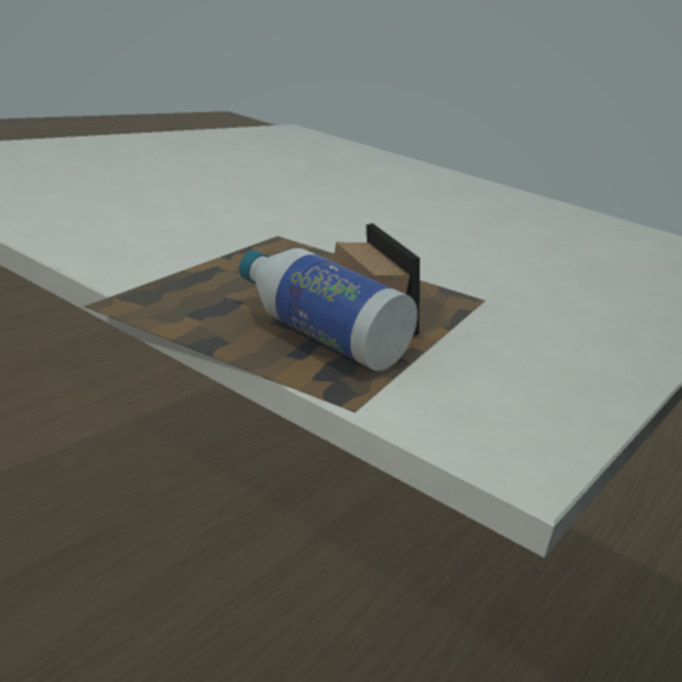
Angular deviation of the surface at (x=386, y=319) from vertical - 0°
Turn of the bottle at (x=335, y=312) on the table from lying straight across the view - 42°
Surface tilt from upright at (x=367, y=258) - 89°
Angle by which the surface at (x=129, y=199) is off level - 0°
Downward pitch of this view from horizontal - 24°
